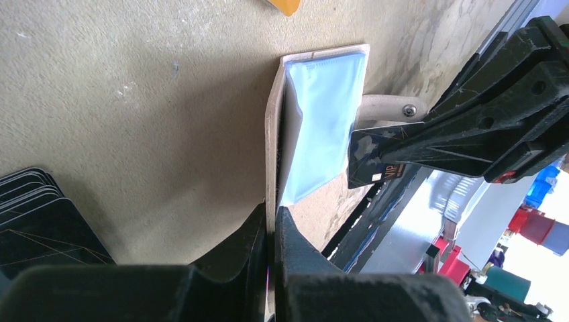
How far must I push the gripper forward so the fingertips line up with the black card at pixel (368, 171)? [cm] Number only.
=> 8.0
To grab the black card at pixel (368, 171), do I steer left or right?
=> right
